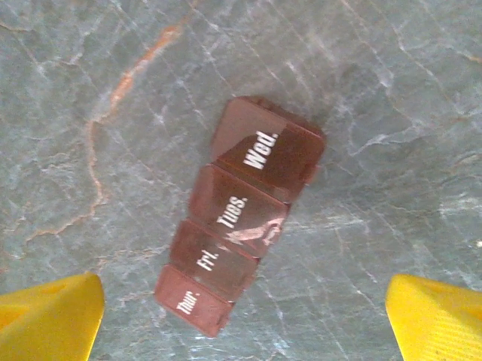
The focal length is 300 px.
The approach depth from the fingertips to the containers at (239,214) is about 3 centimeters.
